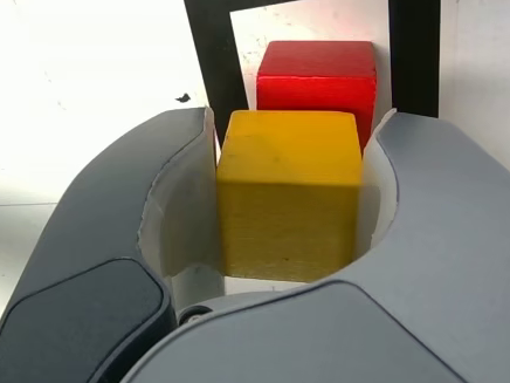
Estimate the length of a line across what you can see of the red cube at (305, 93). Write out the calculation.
True span ≈ 3.7 cm
Endpoints: (256, 93), (376, 93)
Apparent span = 376 - 256 = 120 px
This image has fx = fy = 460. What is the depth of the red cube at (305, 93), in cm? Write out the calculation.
Distance = focal length × true span / apparent span = 460 × 3.7 / 120 = 14.2 cm
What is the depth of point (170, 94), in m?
0.21
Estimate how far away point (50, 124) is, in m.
0.24
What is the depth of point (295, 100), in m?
0.15
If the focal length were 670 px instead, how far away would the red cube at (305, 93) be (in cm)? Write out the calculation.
Distance = focal length × true span / apparent span = 670 × 3.7 / 120 = 20.7 cm
